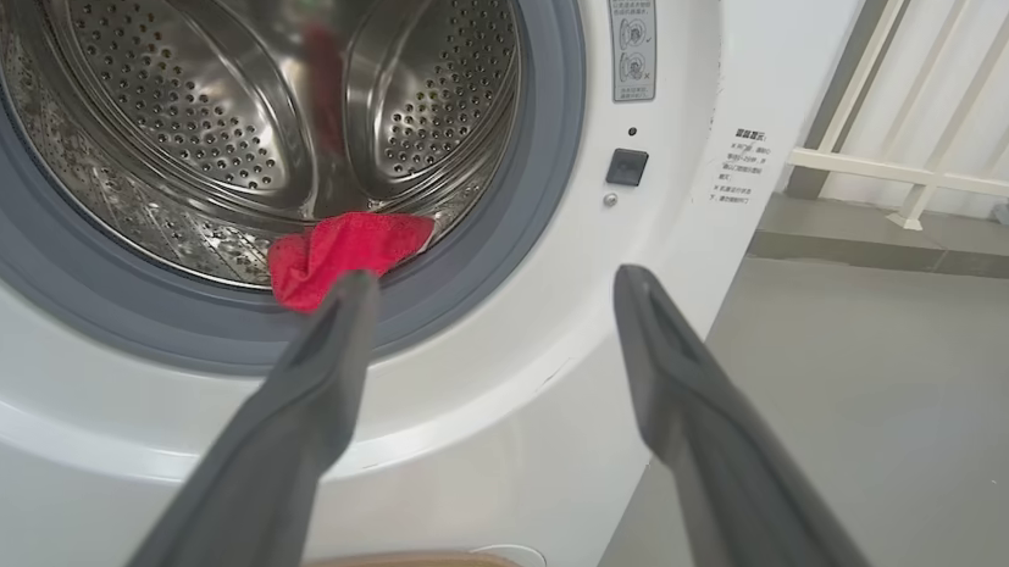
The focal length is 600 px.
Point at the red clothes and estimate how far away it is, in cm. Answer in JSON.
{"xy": [347, 250], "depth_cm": 39.5}
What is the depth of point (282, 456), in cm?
7.2
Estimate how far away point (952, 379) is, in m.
1.150
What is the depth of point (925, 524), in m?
0.799
